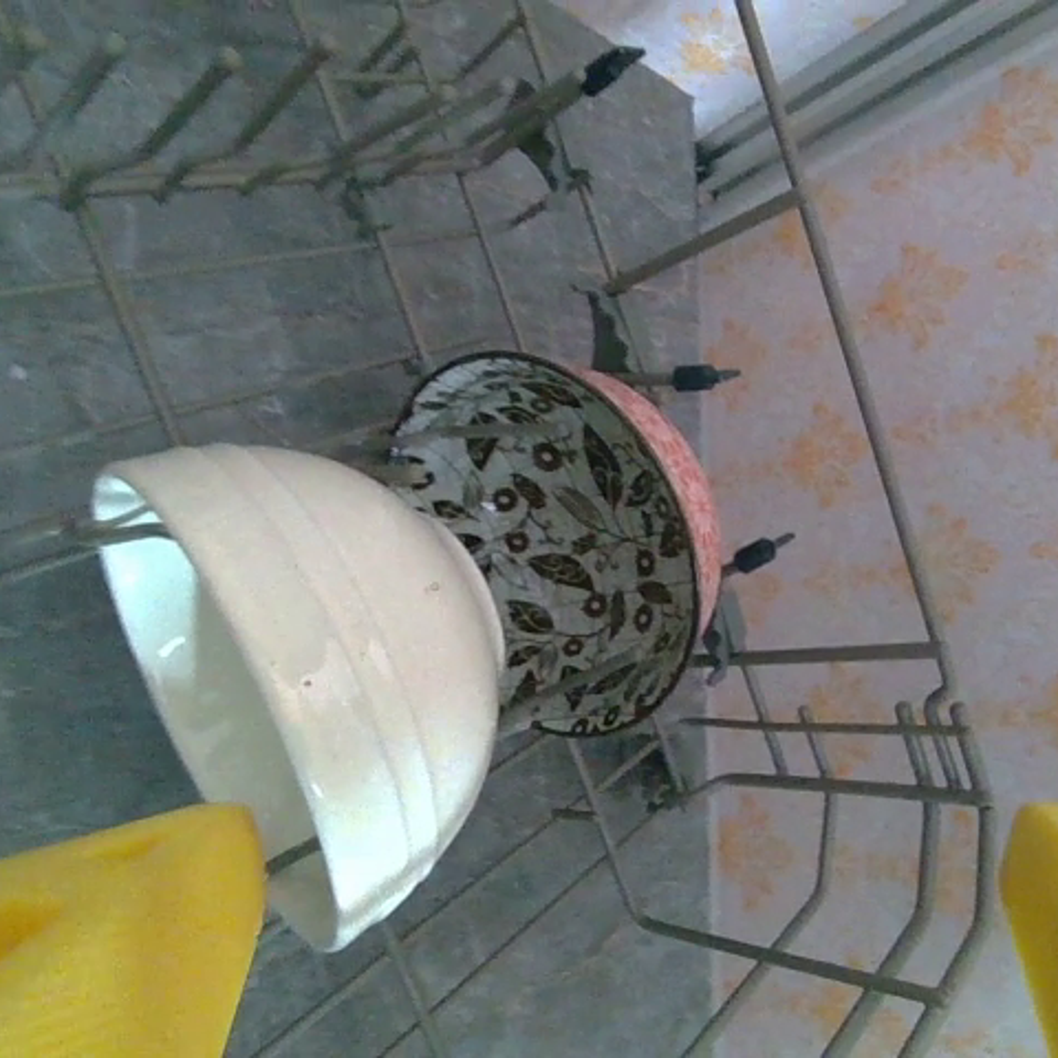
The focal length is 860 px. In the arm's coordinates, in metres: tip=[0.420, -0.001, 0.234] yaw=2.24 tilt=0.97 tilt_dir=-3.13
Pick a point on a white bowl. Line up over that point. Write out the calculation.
White bowl: at (311, 629)
Where the gripper would land: (341, 809)
Error right in the picture ≈ -0.008 m
Error up in the picture ≈ 0.030 m
Picture right, in the arm's axes = (cos(yaw), sin(yaw)) = (cos(2.24), sin(2.24)) = (-0.620, 0.784)
Picture up, in the arm's axes = (-sin(yaw), cos(yaw)) = (-0.784, -0.620)
Move = error right * picture right + error up * picture up = -0.008 * (-0.620, 0.784) + 0.030 * (-0.784, -0.620) = (-0.019, -0.025) m
Target = tip + move = (0.420, -0.001) + (-0.019, -0.025) = (0.401, -0.026) m
Length of the move = sqrt((-0.019)^2 + (-0.025)^2) = 0.031 m
Lined up before the move (within 0.02 m)? 0.031 >= 0.02, so no
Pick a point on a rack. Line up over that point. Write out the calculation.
Rack: at (455, 126)
Where the gripper would land: (341, 809)
Error right in the picture ≈ 0.086 m
Error up in the picture ≈ 0.270 m
Picture right, in the arm's axes = (cos(yaw), sin(yaw)) = (cos(2.24), sin(2.24)) = (-0.620, 0.784)
Picture up, in the arm's axes = (-sin(yaw), cos(yaw)) = (-0.784, -0.620)
Move = error right * picture right + error up * picture up = 0.086 * (-0.620, 0.784) + 0.270 * (-0.784, -0.620) = (-0.265, -0.100) m
Target = tip + move = (0.420, -0.001) + (-0.265, -0.100) = (0.155, -0.101) m
Length of the move = sqrt((-0.265)^2 + (-0.100)^2) = 0.283 m
Lined up before the move (within 0.02 m)? 0.283 >= 0.02, so no
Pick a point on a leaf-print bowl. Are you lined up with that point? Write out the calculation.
Leaf-print bowl: at (563, 497)
Where the gripper would land: (341, 809)
Error right in the picture ≈ 0.088 m
Error up in the picture ≈ 0.085 m
Picture right, in the arm's axes = (cos(yaw), sin(yaw)) = (cos(2.24), sin(2.24)) = (-0.620, 0.784)
Picture up, in the arm's axes = (-sin(yaw), cos(yaw)) = (-0.784, -0.620)
Move = error right * picture right + error up * picture up = 0.088 * (-0.620, 0.784) + 0.085 * (-0.784, -0.620) = (-0.121, 0.016) m
Target = tip + move = (0.420, -0.001) + (-0.121, 0.016) = (0.299, 0.015) m
Length of the move = sqrt((-0.121)^2 + 0.016^2) = 0.122 m
Lined up (within 0.02 m)? 0.122 >= 0.02, so no
